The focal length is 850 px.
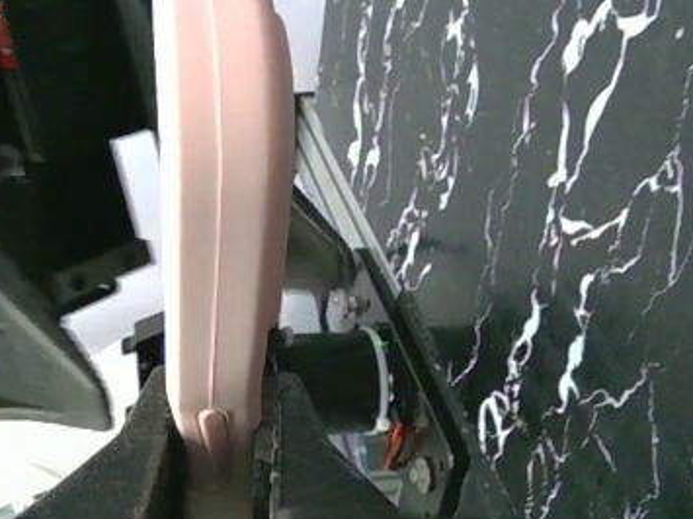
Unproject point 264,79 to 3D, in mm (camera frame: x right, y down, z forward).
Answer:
(-8, -18, 86)

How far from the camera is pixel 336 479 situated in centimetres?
9.3

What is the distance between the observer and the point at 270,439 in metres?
0.106

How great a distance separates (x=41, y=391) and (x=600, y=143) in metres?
0.205

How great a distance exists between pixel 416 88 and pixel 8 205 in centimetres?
28.3

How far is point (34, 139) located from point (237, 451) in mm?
166

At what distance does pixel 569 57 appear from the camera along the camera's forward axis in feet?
1.044

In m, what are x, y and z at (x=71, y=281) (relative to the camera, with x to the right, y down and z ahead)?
(-0.085, 0.007, 0.255)

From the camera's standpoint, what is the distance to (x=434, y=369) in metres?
0.456

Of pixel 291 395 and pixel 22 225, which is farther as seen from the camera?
pixel 22 225

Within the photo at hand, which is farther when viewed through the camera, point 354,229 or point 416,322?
point 354,229

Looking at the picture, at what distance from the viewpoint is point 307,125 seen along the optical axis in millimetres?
728

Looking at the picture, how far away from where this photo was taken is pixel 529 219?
0.351 m

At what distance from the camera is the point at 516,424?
36.5 cm

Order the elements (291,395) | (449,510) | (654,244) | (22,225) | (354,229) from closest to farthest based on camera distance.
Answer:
(291,395) → (22,225) → (654,244) → (449,510) → (354,229)

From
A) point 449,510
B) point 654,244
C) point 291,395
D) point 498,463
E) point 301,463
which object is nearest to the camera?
point 301,463

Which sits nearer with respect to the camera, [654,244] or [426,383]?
[654,244]

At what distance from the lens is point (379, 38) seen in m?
0.527

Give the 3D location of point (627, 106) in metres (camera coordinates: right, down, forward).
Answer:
(0.091, -0.050, 0.286)

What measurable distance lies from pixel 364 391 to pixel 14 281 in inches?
12.40

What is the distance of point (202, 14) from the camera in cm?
8.7

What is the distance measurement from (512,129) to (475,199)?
0.150 feet

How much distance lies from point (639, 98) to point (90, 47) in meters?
0.173
